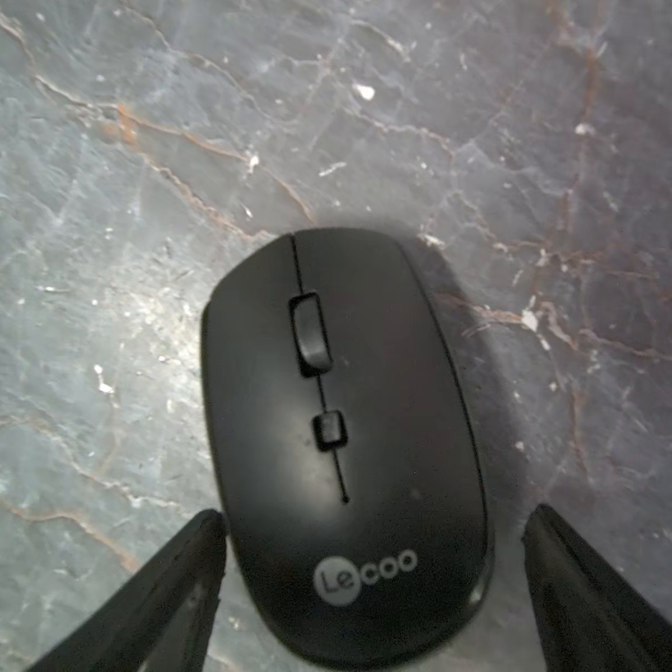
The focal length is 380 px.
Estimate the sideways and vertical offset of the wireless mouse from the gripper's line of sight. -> Approximately 0.7 cm left and 3.4 cm up.
